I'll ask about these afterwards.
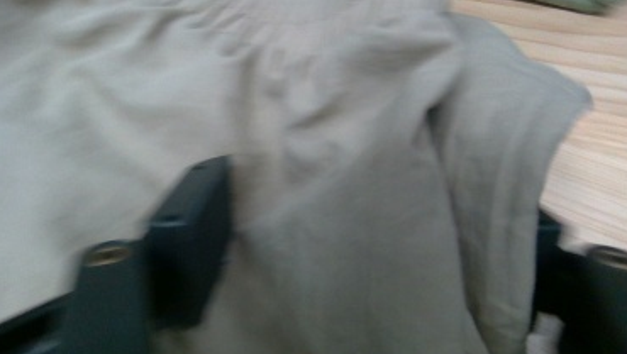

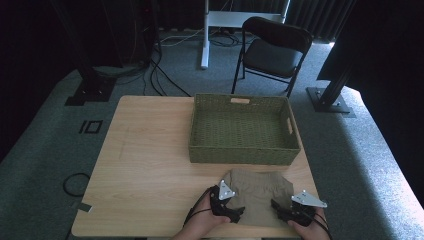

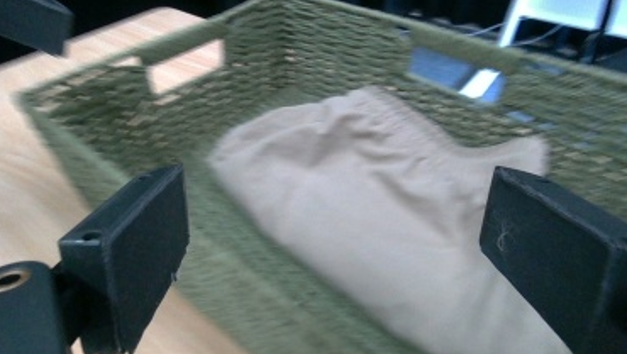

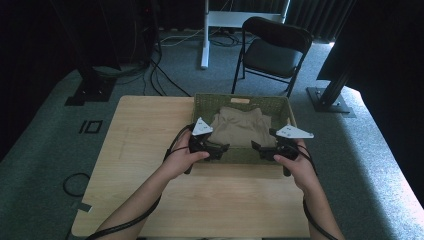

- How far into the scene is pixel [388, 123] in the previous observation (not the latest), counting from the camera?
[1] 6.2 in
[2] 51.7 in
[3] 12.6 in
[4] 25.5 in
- [3] 12.6 in
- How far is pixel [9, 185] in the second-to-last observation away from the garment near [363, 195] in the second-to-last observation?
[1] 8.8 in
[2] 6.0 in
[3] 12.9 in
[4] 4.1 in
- [3] 12.9 in
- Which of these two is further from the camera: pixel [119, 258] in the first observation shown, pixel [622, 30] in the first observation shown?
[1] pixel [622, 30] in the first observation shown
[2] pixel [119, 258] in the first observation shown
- [1] pixel [622, 30] in the first observation shown
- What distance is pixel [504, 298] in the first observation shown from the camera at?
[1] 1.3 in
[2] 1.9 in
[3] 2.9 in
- [3] 2.9 in
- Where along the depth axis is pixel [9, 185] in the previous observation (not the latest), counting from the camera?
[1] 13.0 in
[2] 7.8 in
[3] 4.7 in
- [1] 13.0 in
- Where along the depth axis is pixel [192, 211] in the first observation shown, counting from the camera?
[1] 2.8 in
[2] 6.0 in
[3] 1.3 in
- [1] 2.8 in
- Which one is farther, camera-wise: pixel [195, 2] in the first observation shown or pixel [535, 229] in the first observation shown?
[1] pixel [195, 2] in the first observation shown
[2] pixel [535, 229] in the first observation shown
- [1] pixel [195, 2] in the first observation shown
